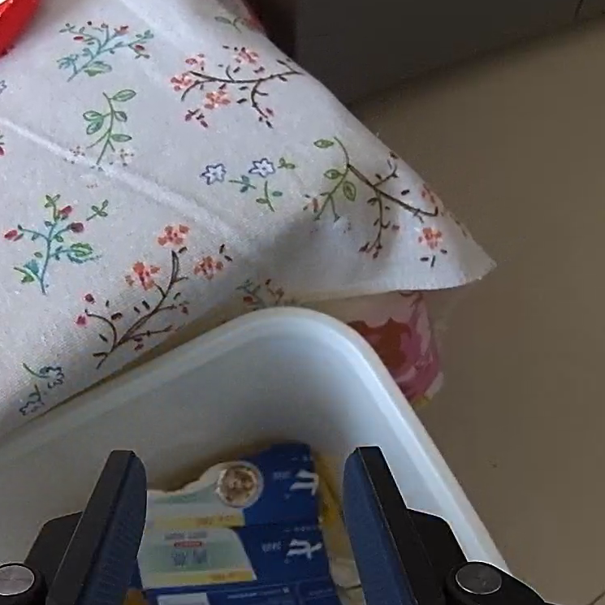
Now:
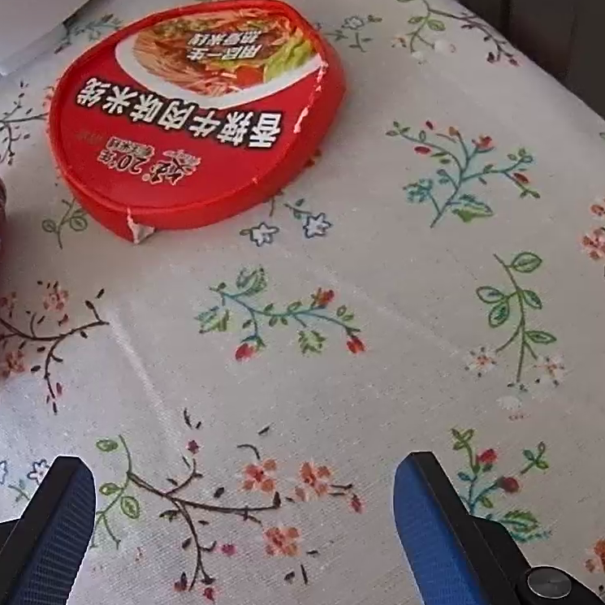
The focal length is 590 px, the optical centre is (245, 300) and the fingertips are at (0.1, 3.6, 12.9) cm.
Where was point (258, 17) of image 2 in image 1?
out of view
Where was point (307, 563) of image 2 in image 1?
out of view
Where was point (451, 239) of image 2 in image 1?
[78, 87]
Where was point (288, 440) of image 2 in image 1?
out of view
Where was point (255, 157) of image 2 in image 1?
out of view
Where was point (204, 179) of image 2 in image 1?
out of view
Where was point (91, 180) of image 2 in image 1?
out of view
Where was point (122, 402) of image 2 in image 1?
out of view
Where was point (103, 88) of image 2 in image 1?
out of view
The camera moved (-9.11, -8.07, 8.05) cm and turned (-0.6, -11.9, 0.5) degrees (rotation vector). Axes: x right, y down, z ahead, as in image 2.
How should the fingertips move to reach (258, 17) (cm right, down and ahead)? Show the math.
Same point in image 1: out of view, so can't triangulate
Estimated depth ~ 22.9 cm
Right of the camera ~ 0.5 cm
Down from the camera ~ -11.9 cm
Offset = (right, down, depth) - fingertips = (0.5, -11.9, 22.9) - (0.1, 3.6, 12.9) = (0.4, -15.5, 10.0) cm
Would the fingertips close on that exact spot? no
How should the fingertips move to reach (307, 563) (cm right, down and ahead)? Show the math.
Same point in image 1: out of view, so can't triangulate
Estimated depth ~ 15.1 cm
Right of the camera ~ 1.7 cm
Down from the camera ~ 7.3 cm
Offset = (right, down, depth) - fingertips = (1.7, 7.3, 15.1) - (0.1, 3.6, 12.9) = (1.6, 3.7, 2.2) cm
Would the fingertips close on that exact spot? no
